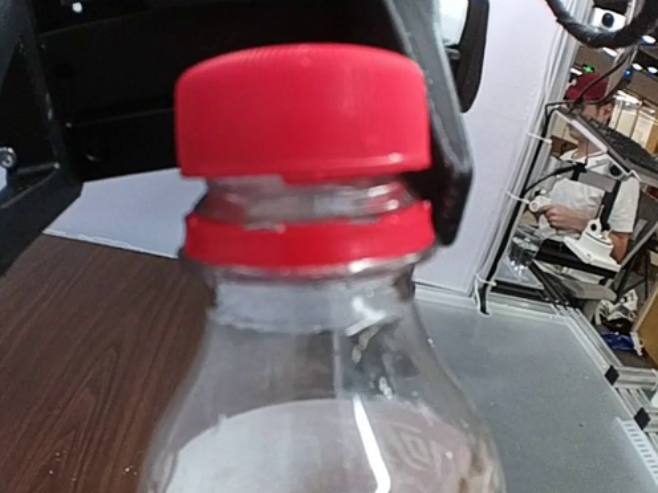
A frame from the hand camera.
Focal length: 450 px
If you stretched a string from the spot at pixel (x=44, y=82) straight to the spot at pixel (x=182, y=43), how long would it be (cm)? Return JSON.
=> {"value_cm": 3.8}
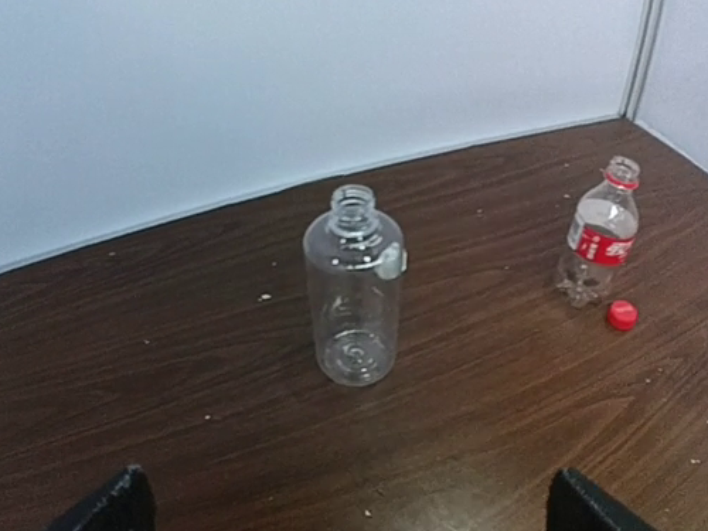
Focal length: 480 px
If you stretched a string from the spot at pixel (x=9, y=429) straight to the spot at pixel (x=429, y=390), how long would it be (cm)? Return JSON.
=> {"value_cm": 39.1}
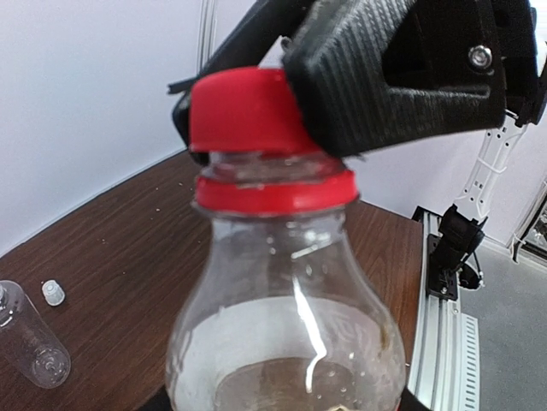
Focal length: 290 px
If you stretched a string from the spot at pixel (x=421, y=333) straight to the spot at pixel (x=325, y=296), how long would it be (cm)? Return JSON.
=> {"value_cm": 43.6}
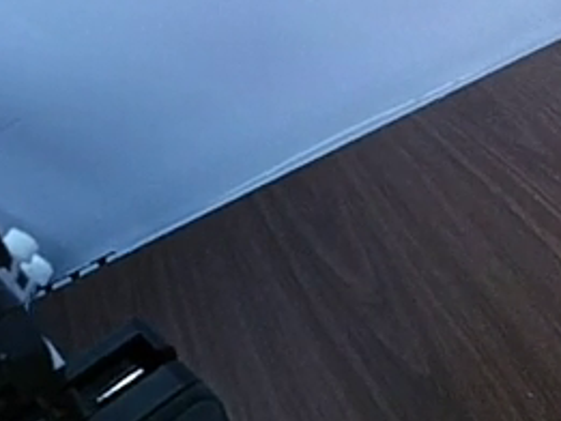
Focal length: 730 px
If you stretched a string from the spot at pixel (x=501, y=417) straight to the spot at pixel (x=536, y=250), how long would it be (cm)? Return JSON.
=> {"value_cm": 13.9}
